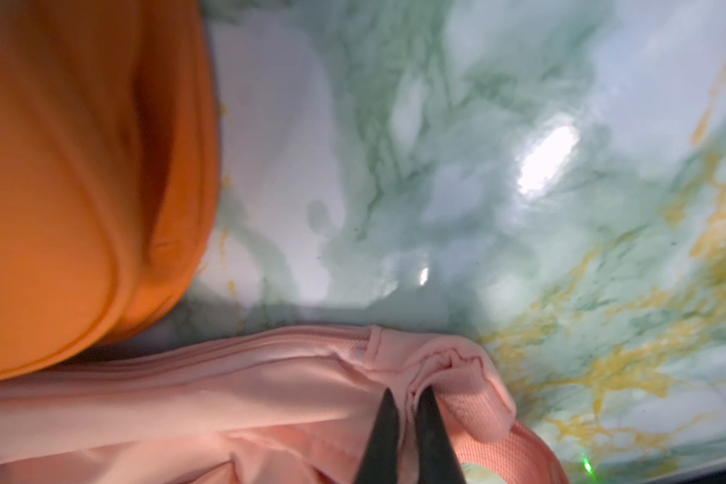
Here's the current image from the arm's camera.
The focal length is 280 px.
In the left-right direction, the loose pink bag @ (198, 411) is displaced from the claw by 3 in to the left.
